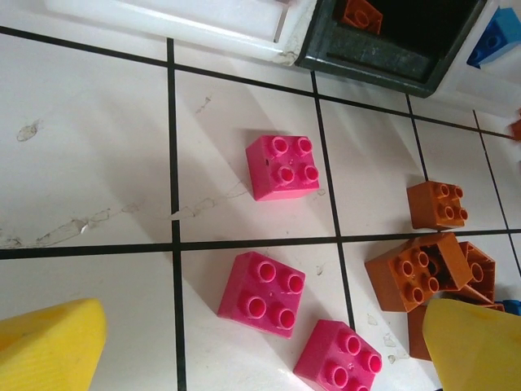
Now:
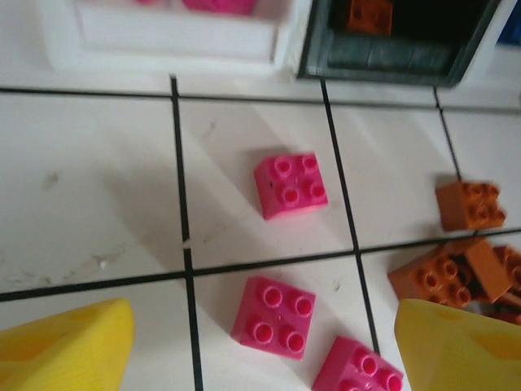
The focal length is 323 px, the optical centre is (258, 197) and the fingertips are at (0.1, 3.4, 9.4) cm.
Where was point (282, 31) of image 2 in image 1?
[290, 11]
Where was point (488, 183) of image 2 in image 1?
[453, 185]
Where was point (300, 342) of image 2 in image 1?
[291, 319]
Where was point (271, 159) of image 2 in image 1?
[268, 137]
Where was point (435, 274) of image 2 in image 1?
[410, 263]
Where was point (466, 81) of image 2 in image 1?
[438, 93]
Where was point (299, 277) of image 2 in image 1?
[286, 259]
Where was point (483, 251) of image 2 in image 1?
[451, 244]
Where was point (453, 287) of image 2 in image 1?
[424, 277]
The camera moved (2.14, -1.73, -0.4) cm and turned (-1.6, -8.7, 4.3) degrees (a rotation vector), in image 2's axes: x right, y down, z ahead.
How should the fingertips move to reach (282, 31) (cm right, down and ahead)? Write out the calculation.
In image 1: (290, 11)
Lens distortion: small
Without the rotation = (290, 11) rotated by (1.6, 8.7, -4.3) degrees = (326, -10)
Parallax in x = 326 − 282 = 44 px
Pixels from centre = 326 − 258 = 68 px
Depth = (focal length × move right − pixels from centre × move ahead) / parallax = (323 × 2.14 − 68 × (-0.4)) / 44 = (691.22 − (-27.2)) / 44 = 718.42 / 44 = 16.3 cm
Right of the camera = (x − centre x) × depth / focal length = (282 − 258) × 16.3 / 323 = 1.2 cm
Down from the camera = (y − centre y) × depth / focal length = (31 − 197) × 16.3 / 323 = -8.4 cm
Offset = (right, down, depth) − fingertips = (1.2, -8.4, 16.3) − (0.1, 3.4, 9.4) = (1.1, -11.8, 6.9) cm
If I closed now, would that point be between the fingertips? no
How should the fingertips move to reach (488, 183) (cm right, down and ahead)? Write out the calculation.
In image 1: (453, 185)
Lens distortion: small
Without the rotation = (453, 185) rotated by (1.6, 8.7, -4.3) degrees = (526, 156)
Parallax in x = 526 − 488 = 38 px
Pixels from centre = 526 − 258 = 268 px
Depth = (focal length × move right − pixels from centre × move ahead) / parallax = (323 × 2.14 − 268 × (-0.4)) / 38 = (691.22 − (-107.2)) / 38 = 798.42 / 38 = 21.0 cm
Right of the camera = (x − centre x) × depth / focal length = (488 − 258) × 21.0 / 323 = 15.0 cm
Down from the camera = (y − centre y) × depth / focal length = (183 − 197) × 21.0 / 323 = -0.9 cm
Offset = (right, down, depth) − fingertips = (15.0, -0.9, 21.0) − (0.1, 3.4, 9.4) = (14.9, -4.3, 11.6) cm
If I closed now, would that point be between the fingertips? no
